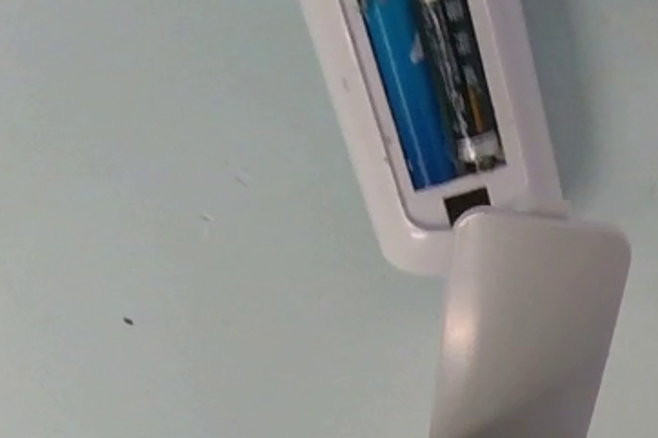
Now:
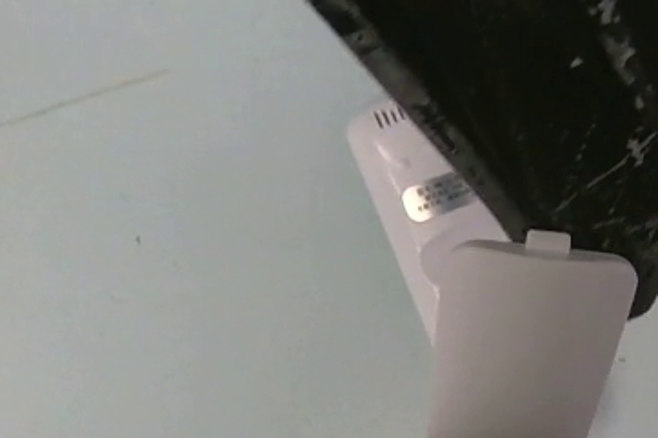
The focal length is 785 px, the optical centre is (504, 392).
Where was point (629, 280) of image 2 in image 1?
moved
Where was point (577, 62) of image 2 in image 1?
moved
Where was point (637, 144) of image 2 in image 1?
moved
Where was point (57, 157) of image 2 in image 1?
out of view
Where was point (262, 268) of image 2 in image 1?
out of view
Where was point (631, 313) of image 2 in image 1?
moved
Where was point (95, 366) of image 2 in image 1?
out of view
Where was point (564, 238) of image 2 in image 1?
moved
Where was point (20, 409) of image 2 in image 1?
out of view
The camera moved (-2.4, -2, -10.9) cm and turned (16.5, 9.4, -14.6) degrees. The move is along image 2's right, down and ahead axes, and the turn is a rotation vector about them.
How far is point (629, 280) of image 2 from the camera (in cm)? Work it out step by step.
Same point in image 1: it moved, so can't triangulate
Depth ~ 11.4 cm
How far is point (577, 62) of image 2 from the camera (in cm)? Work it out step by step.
Same point in image 1: it moved, so can't triangulate
Depth ~ 8.9 cm
